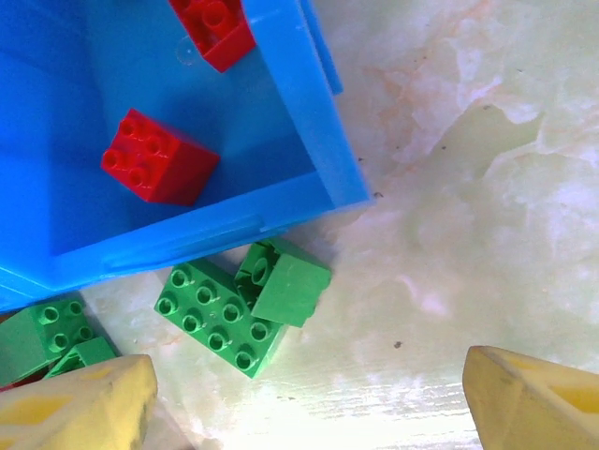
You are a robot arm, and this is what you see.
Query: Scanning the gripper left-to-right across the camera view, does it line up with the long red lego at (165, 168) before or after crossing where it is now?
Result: before
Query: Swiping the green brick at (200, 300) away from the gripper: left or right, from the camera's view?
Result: left
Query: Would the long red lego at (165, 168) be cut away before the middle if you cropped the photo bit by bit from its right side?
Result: no
